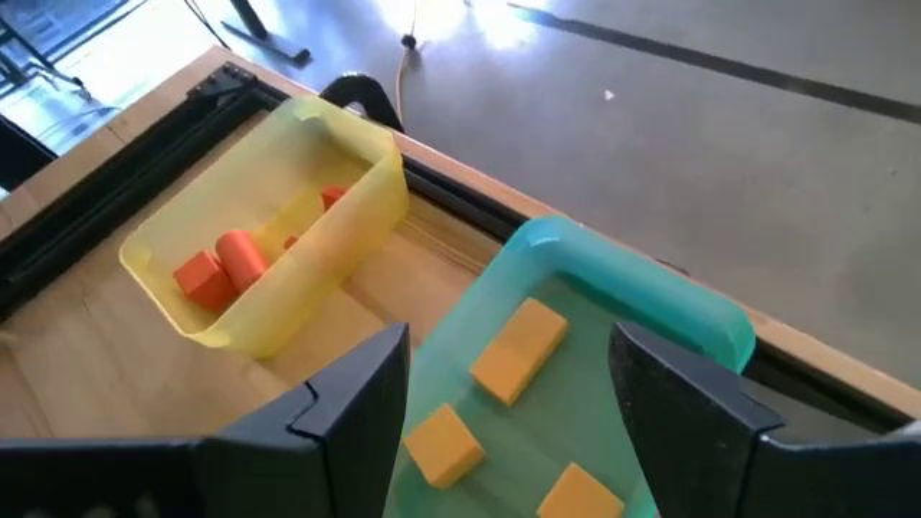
### Which of the two, the yellow bin or the brightly pale block at x=507, y=366, is further from the camera?
The yellow bin.

### How much jaw opening does the brightly pale block at x=507, y=366 require?
3.1 centimeters.

### How long would the brightly pale block at x=507, y=366 be if I held it up to a ruler?
6.2 centimeters.

